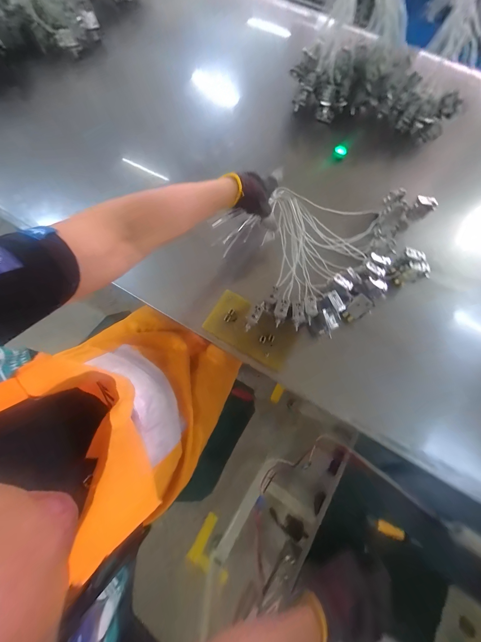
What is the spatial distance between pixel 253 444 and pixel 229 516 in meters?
0.311

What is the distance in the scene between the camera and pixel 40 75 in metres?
0.784

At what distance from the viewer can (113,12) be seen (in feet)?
2.719

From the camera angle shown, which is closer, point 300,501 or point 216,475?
point 300,501

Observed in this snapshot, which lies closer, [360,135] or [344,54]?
[344,54]

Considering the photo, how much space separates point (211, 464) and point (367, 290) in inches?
45.46

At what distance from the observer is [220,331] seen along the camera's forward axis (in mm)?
459

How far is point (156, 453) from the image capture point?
14.81 inches

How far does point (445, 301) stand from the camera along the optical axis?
0.632 meters

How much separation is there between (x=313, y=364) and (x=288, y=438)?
1.807 feet

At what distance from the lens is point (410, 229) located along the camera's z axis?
73.4cm

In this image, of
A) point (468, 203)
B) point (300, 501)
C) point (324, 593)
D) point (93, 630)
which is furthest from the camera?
point (300, 501)

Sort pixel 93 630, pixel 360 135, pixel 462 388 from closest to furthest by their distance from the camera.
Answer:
pixel 93 630, pixel 462 388, pixel 360 135

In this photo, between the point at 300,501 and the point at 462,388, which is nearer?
the point at 462,388

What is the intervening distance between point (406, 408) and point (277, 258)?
484 mm

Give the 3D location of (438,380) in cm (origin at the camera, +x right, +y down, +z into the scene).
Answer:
(49.6, 14.8, 56.4)

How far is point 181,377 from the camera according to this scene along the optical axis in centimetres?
52.2

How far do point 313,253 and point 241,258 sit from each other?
6.97 inches

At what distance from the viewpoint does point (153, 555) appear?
1025 mm

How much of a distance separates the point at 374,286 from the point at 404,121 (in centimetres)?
52.4

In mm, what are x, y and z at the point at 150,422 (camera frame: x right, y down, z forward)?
(-152, 171, 381)

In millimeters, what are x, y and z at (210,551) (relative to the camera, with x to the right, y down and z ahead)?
(-132, 999, 976)

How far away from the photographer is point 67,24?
69.3 centimetres
